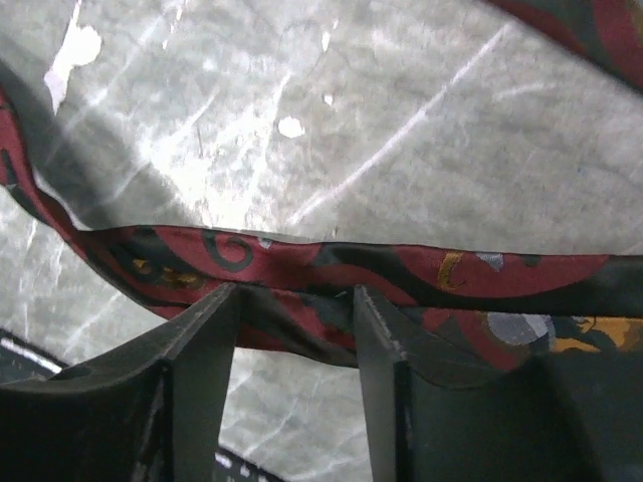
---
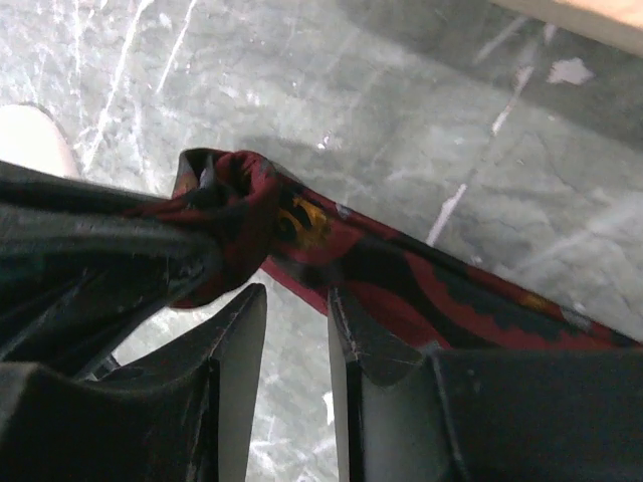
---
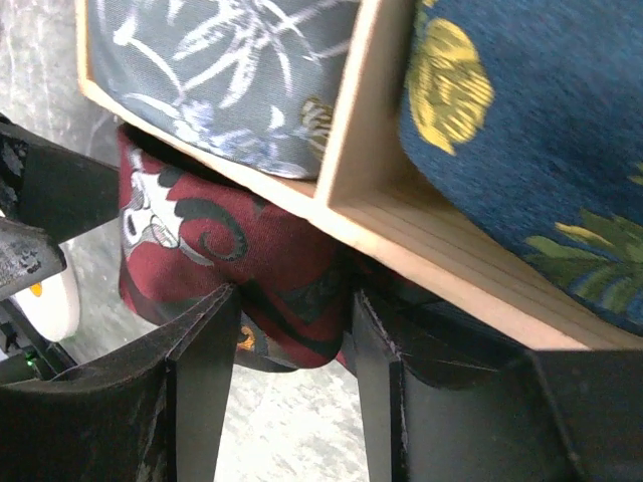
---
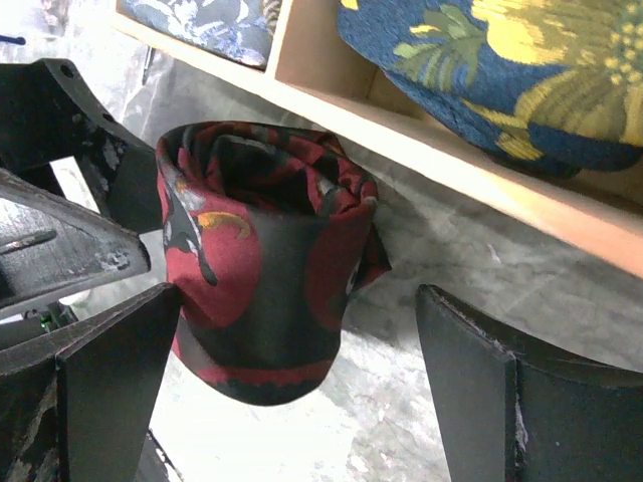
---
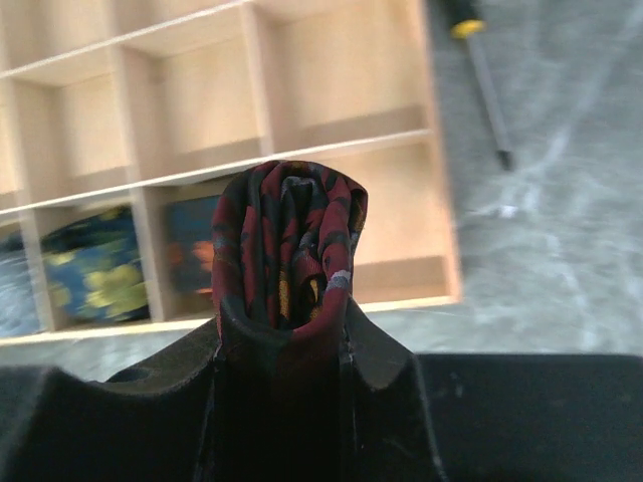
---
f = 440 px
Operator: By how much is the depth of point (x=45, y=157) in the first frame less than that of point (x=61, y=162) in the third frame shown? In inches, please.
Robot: 1.4in
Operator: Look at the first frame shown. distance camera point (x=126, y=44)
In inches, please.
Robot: 5.7in
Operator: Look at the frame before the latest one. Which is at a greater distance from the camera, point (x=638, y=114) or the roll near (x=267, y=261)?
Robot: The roll near (x=267, y=261)
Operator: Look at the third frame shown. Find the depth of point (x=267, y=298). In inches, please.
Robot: 5.4in
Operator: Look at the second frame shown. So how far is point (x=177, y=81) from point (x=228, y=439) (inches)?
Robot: 6.1in
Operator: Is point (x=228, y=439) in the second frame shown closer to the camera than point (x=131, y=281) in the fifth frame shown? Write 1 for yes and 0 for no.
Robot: 1
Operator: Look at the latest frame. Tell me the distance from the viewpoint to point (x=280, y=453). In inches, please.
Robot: 3.9in
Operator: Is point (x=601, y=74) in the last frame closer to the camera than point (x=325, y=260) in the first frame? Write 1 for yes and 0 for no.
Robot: 0
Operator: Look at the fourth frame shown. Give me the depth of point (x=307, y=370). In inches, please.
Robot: 5.5in
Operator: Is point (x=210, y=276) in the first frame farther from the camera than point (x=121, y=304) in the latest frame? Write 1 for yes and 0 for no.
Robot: 0
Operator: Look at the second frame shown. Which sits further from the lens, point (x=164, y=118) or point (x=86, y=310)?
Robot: Point (x=164, y=118)
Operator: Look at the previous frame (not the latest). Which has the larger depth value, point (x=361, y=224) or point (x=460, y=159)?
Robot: Point (x=361, y=224)
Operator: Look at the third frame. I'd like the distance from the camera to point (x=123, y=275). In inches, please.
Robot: 6.2in
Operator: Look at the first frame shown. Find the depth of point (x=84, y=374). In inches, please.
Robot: 2.9in
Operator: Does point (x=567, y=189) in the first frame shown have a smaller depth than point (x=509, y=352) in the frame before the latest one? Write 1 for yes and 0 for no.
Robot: 0
